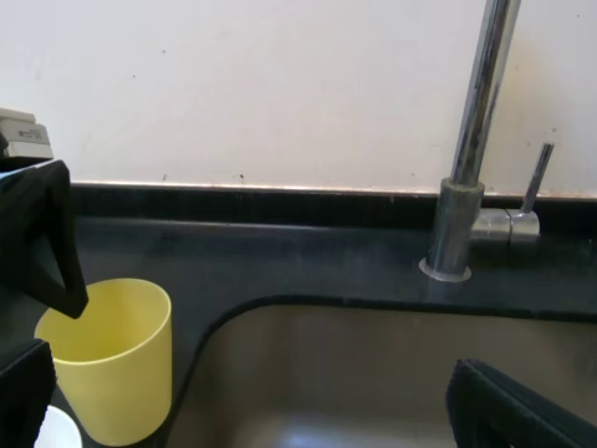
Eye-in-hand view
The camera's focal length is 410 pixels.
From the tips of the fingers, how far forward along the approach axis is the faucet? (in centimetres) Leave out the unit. 26.9
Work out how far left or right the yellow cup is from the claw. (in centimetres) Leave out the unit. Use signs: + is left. +10.0
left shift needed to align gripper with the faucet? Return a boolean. False
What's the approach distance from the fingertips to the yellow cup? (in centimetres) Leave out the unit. 13.5
